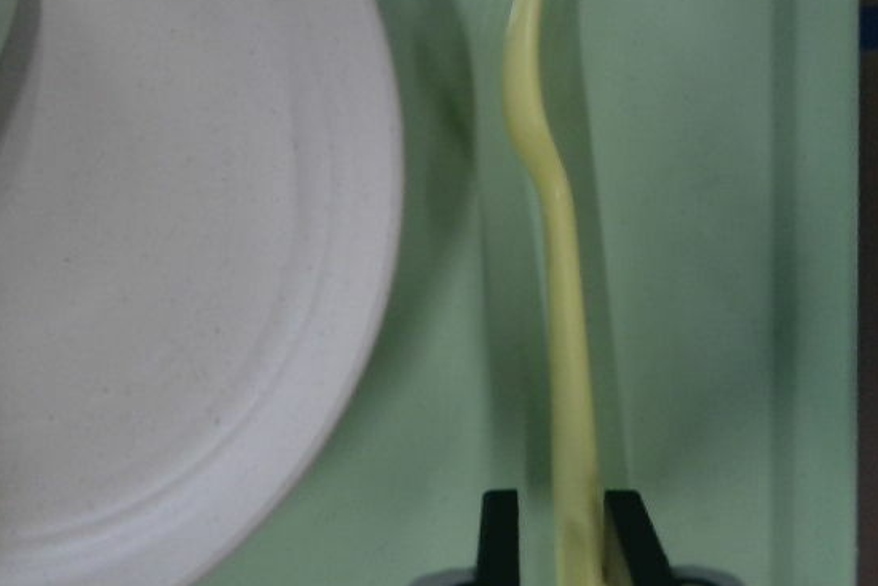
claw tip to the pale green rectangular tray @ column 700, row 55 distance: 4.5 inches
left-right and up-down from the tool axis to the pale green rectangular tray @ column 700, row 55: 1.3 inches to the right / 4.2 inches up
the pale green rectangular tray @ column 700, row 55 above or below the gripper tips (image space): above
